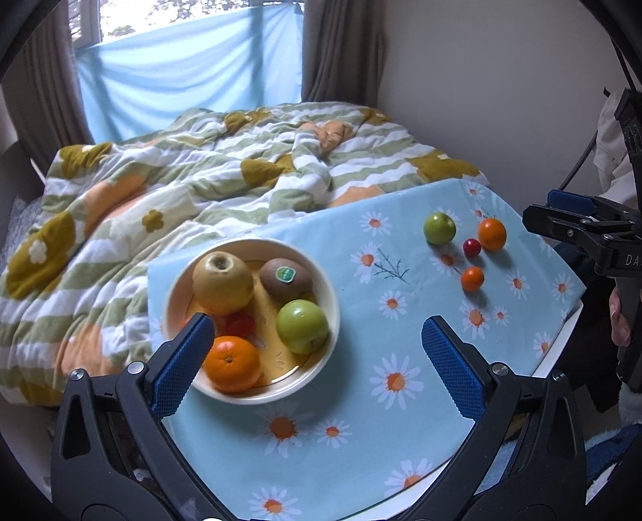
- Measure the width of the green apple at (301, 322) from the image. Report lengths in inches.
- 1.9 inches.
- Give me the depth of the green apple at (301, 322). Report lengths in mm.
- 221 millimetres.
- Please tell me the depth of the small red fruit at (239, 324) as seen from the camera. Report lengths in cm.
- 24.5 centimetres.
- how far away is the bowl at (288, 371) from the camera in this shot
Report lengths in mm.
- 234 millimetres.
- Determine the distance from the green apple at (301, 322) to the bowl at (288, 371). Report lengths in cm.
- 6.4 centimetres.
